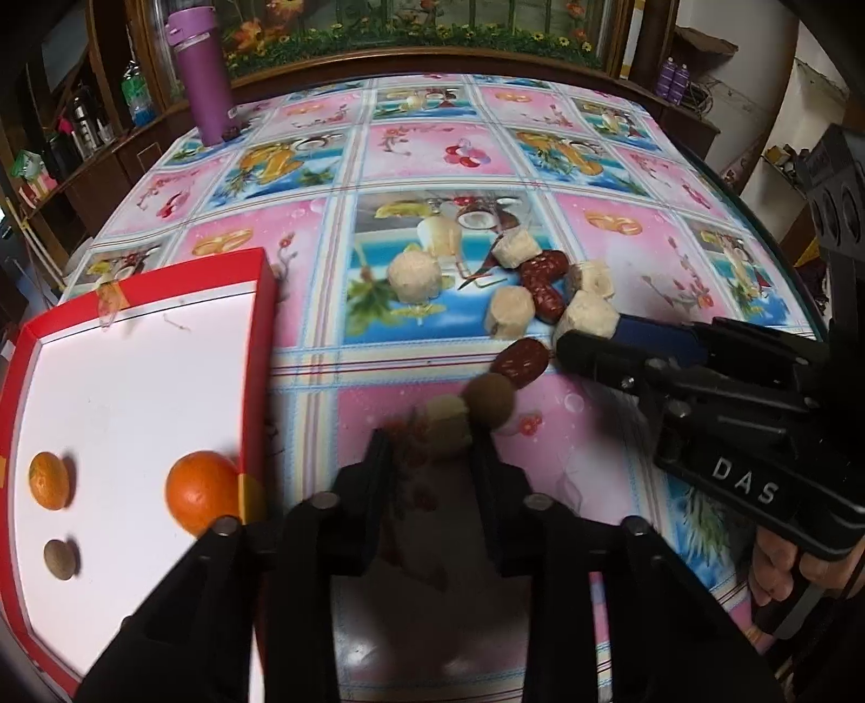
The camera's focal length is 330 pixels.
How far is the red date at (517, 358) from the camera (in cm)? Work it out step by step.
Actual span ≈ 1.8 cm
Opposite edges: (506, 349), (539, 376)
Apparent span = √((539 - 506)² + (376 - 349)²) = 43 px
Depth = focal length × actual span / apparent span = 330 × 1.8 / 43 = 13.8 cm
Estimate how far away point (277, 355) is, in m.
0.147
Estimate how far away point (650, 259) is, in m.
0.189
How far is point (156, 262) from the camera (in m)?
0.187
